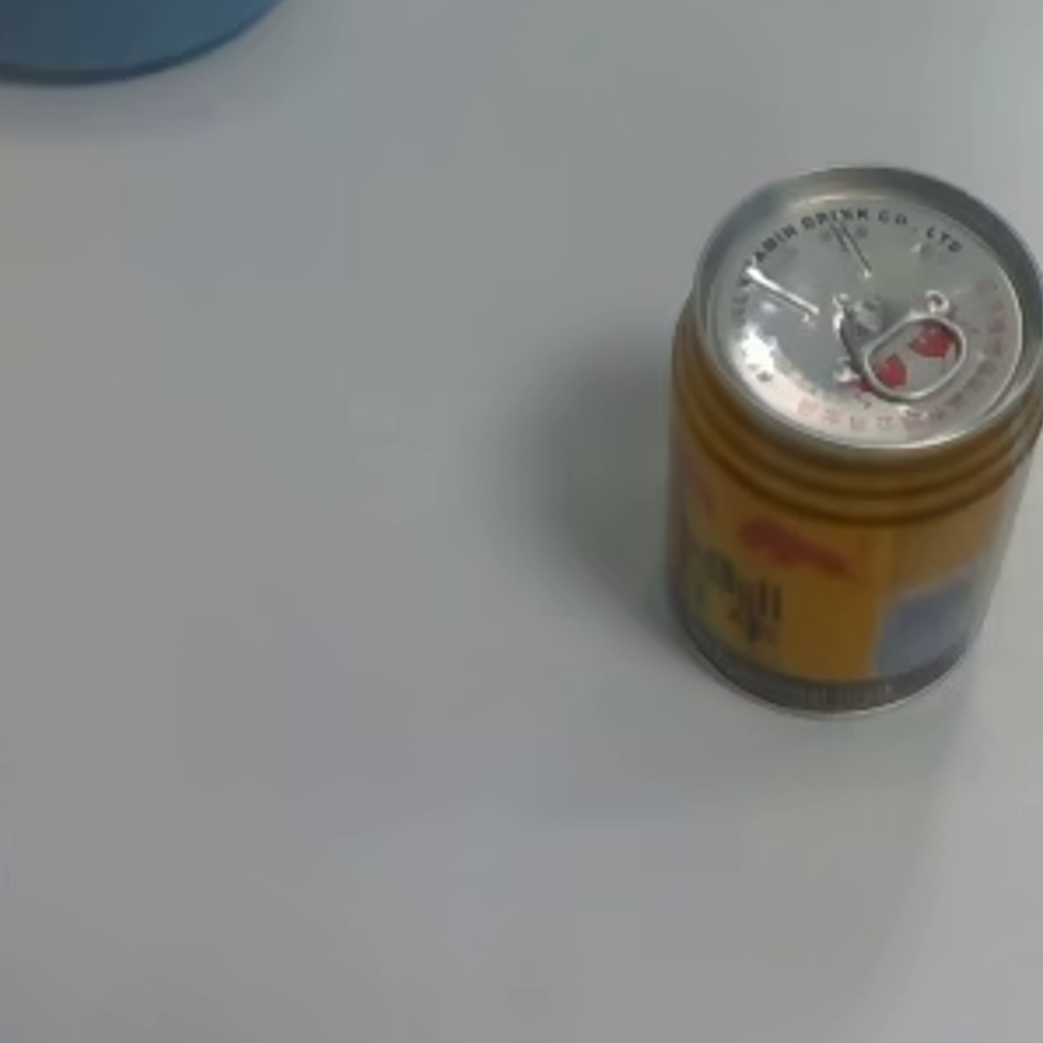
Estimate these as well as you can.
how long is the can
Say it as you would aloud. Ten centimetres
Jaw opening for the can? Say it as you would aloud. Six centimetres
